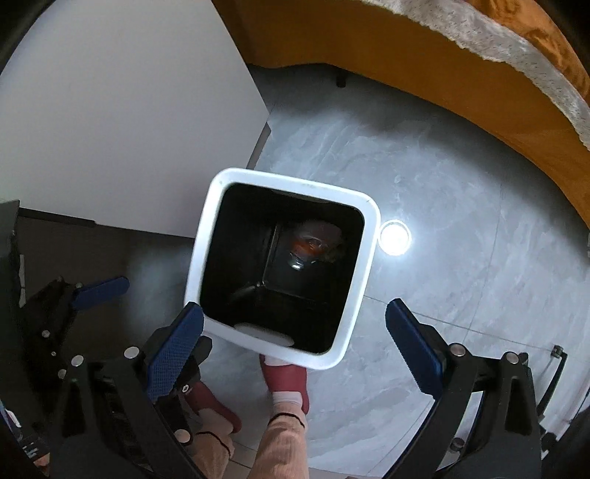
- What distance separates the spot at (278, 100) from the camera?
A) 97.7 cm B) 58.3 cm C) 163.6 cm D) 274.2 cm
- B
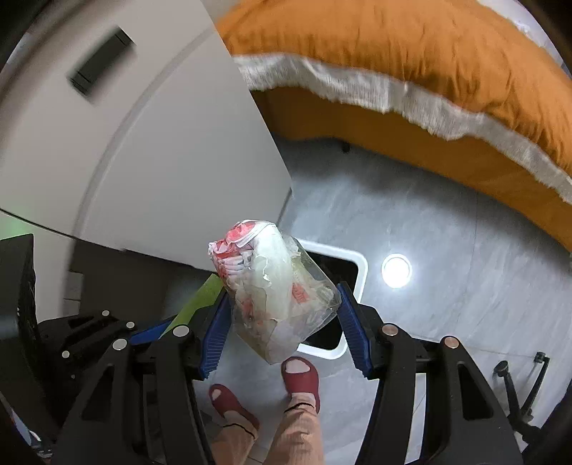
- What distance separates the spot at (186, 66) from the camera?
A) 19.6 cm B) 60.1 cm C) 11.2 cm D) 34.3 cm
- A
